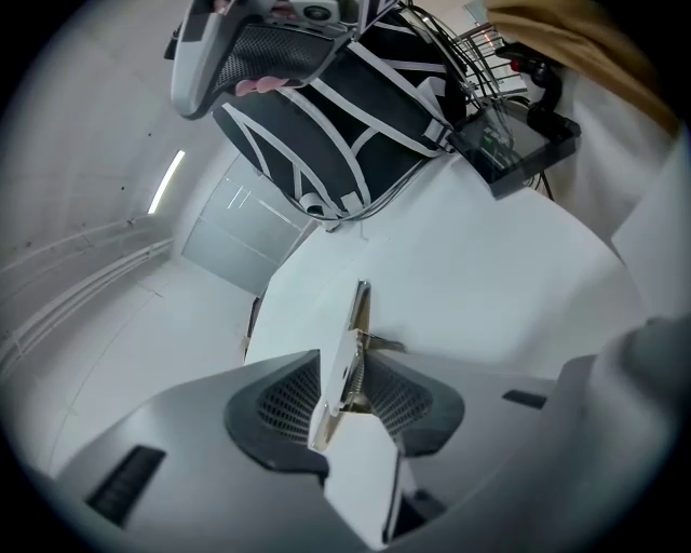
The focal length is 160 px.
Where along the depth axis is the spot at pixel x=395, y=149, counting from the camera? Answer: 19.5 cm
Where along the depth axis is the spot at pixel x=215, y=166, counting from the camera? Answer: 267.5 cm
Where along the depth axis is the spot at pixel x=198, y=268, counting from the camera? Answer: 334.0 cm
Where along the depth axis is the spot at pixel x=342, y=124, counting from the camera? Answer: 17.3 cm
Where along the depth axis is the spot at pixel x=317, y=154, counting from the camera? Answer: 18.7 cm
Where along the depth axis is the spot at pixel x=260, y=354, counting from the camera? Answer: 32.7 cm
